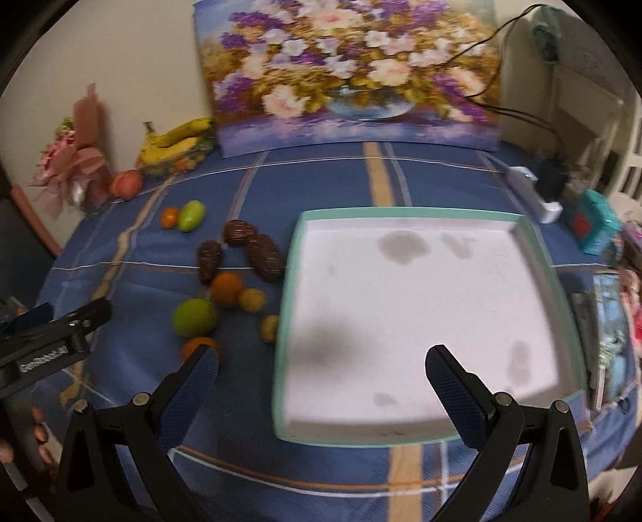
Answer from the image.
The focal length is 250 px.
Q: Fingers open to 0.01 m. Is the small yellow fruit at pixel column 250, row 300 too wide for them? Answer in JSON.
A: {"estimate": true}
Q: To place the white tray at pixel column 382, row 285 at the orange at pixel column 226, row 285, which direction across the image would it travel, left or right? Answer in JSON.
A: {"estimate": "left"}
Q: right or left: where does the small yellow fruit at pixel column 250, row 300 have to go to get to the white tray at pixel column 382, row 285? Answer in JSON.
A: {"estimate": "right"}
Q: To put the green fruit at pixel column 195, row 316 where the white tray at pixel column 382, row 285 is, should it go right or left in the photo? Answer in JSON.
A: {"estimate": "right"}
